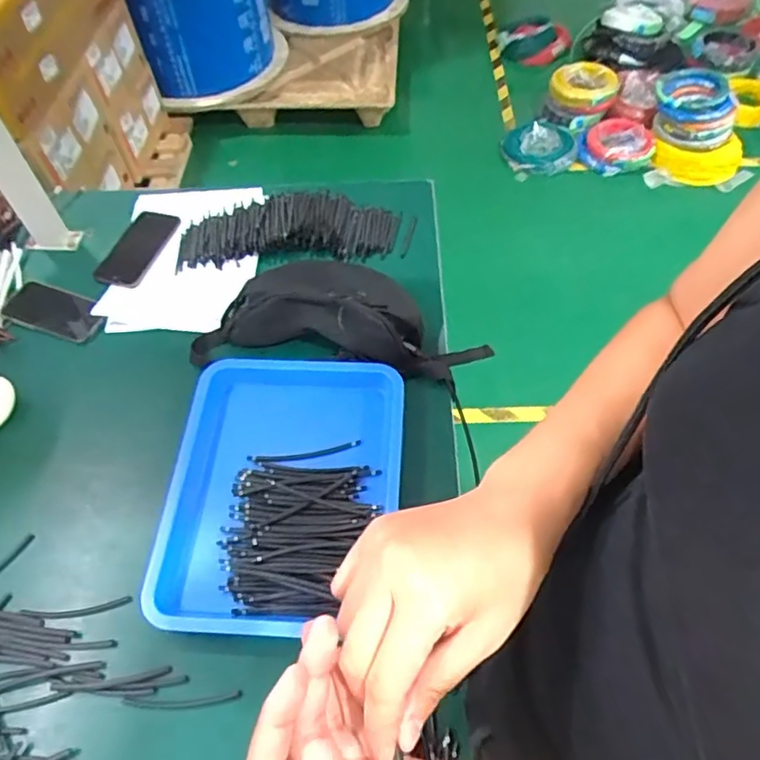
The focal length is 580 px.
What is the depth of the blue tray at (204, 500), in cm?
68.8
